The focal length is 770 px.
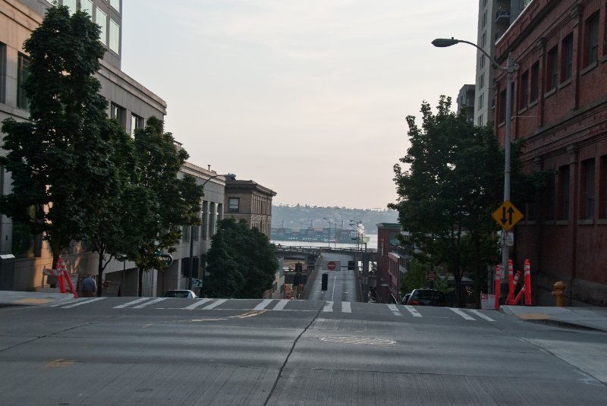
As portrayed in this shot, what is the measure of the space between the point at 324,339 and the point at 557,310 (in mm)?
10938

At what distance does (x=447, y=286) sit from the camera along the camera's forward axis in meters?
68.2

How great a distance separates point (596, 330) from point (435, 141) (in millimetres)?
20078

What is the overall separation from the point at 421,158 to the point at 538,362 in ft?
84.0

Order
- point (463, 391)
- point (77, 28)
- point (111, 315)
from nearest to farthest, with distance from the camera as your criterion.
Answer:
point (463, 391) → point (111, 315) → point (77, 28)

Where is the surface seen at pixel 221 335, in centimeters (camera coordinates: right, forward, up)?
(-164, 1539, -267)

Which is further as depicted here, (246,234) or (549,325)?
(246,234)

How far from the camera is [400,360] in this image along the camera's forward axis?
41.9ft

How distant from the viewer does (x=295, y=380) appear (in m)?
10.8

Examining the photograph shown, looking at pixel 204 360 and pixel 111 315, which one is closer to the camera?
pixel 204 360

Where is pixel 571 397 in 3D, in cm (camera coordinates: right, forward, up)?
(362, 1031, -262)

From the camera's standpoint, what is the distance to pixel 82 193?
27.7 meters

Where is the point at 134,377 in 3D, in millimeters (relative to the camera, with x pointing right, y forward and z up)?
(-2389, 10828, -2470)

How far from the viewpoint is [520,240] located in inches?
1593

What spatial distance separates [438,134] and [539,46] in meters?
6.24

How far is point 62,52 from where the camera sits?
26.8 metres

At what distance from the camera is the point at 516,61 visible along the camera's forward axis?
135 ft

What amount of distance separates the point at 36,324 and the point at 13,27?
732 inches

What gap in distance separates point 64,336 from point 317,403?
7.17 metres

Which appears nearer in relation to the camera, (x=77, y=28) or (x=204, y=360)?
(x=204, y=360)

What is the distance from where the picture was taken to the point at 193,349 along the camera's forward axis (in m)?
13.4

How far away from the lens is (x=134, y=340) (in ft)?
47.3

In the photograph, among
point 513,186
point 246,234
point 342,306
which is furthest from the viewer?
point 246,234
